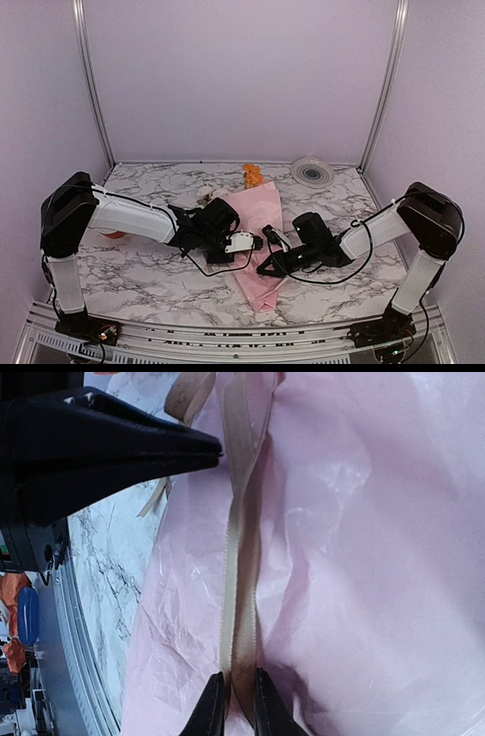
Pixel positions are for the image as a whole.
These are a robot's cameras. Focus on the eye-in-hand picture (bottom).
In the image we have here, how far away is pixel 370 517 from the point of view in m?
0.07

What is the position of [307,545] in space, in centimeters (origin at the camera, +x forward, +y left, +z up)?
(8.0, -2.3, 0.2)

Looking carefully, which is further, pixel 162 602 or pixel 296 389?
pixel 162 602

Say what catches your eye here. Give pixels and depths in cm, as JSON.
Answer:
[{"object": "beige ribbon", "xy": [241, 562], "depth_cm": 9.2}]

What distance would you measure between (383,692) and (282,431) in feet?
0.31

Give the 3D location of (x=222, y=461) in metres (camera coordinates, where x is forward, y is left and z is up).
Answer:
(0.107, 0.006, 0.039)

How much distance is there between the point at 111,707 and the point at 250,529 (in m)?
0.22

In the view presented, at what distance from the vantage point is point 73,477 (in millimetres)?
74

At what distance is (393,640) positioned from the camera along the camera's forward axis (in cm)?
6.2

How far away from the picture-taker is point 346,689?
0.07 metres

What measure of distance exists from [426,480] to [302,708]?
0.08 metres

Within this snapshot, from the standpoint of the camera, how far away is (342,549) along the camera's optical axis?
0.07m

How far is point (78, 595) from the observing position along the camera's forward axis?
0.28 meters

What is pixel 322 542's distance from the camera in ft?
0.26

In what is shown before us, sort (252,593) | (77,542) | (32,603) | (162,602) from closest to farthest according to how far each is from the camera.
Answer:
1. (252,593)
2. (162,602)
3. (77,542)
4. (32,603)

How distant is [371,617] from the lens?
66mm

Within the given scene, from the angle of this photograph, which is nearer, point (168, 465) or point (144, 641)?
point (168, 465)

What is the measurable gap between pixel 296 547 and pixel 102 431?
7.3 centimetres
